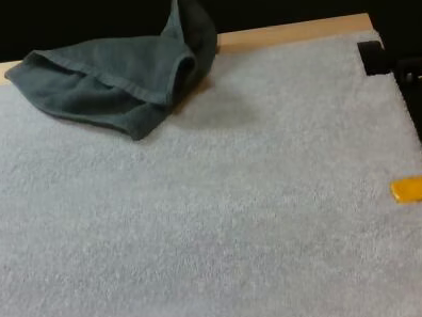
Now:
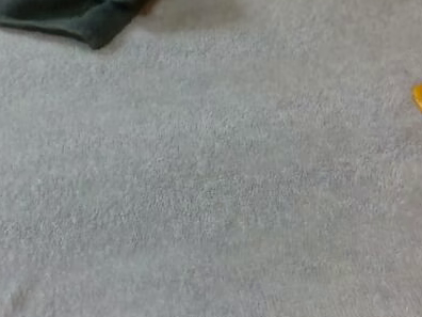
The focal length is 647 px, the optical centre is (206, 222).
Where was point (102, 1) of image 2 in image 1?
[143, 103]
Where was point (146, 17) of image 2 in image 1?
[177, 116]
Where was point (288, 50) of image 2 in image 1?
[292, 148]
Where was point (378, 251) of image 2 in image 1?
[360, 308]
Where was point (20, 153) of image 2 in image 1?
[74, 221]
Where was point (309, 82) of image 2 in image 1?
[309, 174]
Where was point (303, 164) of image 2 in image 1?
[302, 239]
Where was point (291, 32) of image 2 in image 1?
[295, 134]
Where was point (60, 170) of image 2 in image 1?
[106, 236]
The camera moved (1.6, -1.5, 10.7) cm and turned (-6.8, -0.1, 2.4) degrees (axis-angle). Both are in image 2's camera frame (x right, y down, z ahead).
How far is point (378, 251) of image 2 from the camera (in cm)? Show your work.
Same point in image 1: (360, 308)
Lens distortion: small
With the camera's turn undone = (360, 308) rotated by (6.8, 0.1, -2.4) degrees = (362, 224)
Shift in y = 224 − 251 = -27 px
Pixels from centre = 224 − 222 = 2 px
Depth = (focal length × move down − pixels from centre × move ahead) / shift = (647 × (-1.5) − 2 × 10.7) / (-27) = (-970.5 − 21.4) / (-27) = -991.9 / (-27) = 36.7 cm
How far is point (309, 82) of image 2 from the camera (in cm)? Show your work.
Same point in image 1: (309, 174)
Lens distortion: small
With the camera's turn undone = (309, 174) rotated by (6.8, 0.1, -2.4) degrees = (308, 91)
Shift in y = 91 − 82 = 9 px, too small to triangulate
Depth by eye ≈ 46.9 cm
